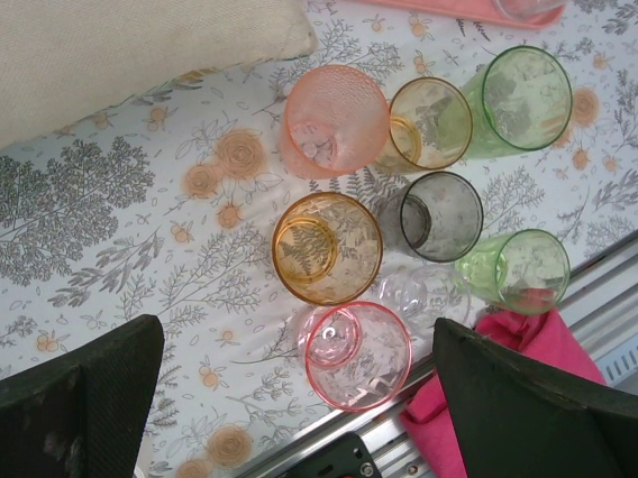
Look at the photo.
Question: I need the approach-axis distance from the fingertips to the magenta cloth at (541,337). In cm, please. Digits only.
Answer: 13.3

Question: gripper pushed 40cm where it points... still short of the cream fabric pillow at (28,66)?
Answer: No.

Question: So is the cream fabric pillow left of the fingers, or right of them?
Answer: left

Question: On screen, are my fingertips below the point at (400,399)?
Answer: No.

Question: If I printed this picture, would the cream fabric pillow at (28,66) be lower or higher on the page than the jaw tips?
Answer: Higher.

